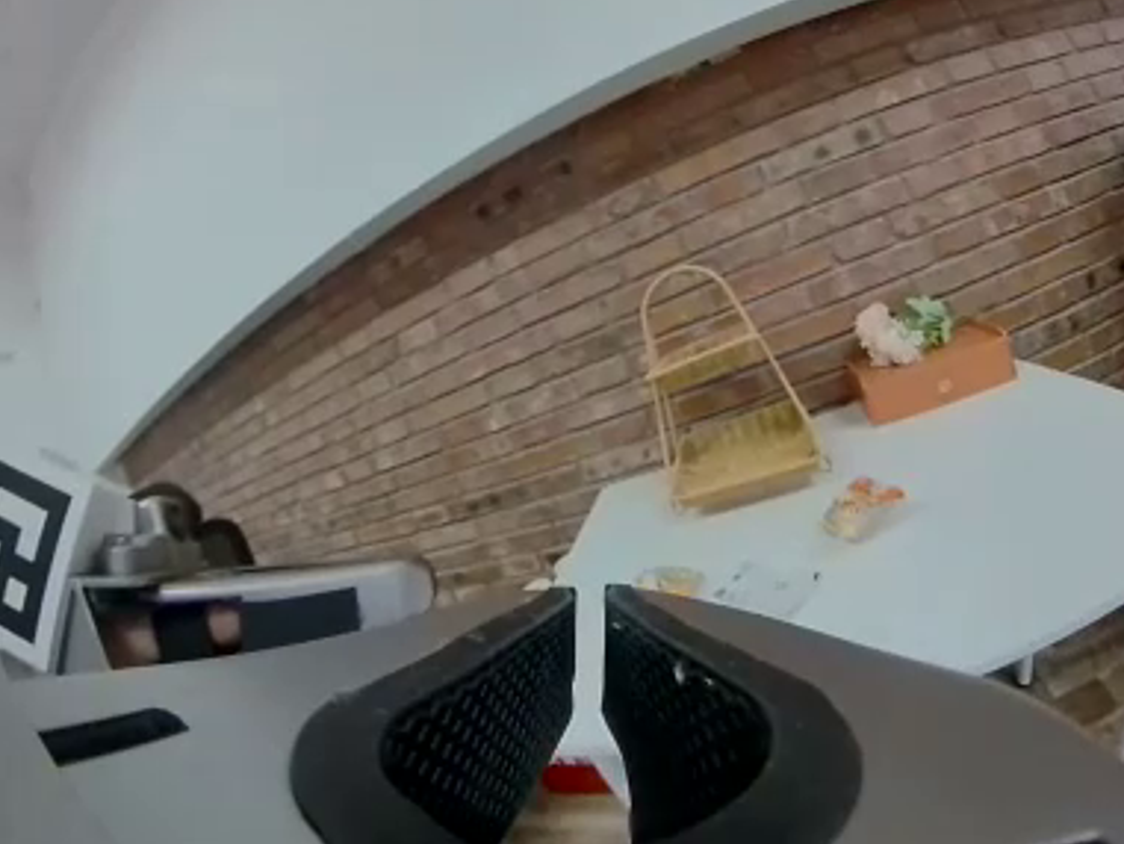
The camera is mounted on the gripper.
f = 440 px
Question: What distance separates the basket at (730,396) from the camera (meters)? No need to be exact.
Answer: approx. 0.82 m

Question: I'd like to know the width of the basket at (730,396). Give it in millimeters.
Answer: approx. 251 mm

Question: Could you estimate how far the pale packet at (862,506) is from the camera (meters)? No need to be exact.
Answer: approx. 0.40 m

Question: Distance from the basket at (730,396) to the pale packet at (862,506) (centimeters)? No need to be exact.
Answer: approx. 43 cm

